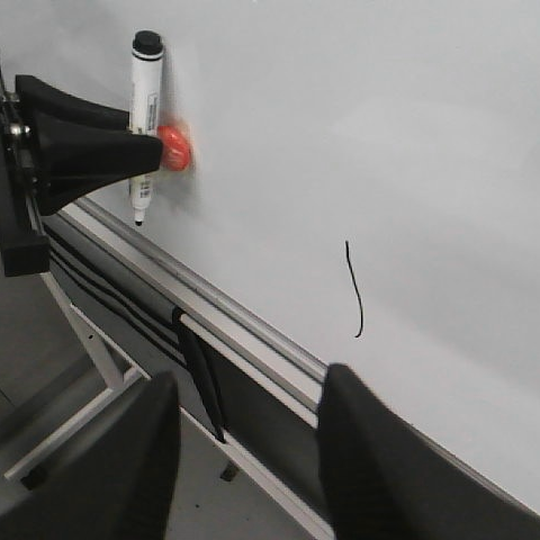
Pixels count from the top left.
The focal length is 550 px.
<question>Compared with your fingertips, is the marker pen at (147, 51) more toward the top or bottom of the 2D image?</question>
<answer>top</answer>
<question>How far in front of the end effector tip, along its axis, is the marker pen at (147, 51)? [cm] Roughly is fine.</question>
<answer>20 cm</answer>
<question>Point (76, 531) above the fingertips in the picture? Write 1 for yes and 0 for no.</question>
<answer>0</answer>
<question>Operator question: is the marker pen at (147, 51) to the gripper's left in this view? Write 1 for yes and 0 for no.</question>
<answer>1</answer>
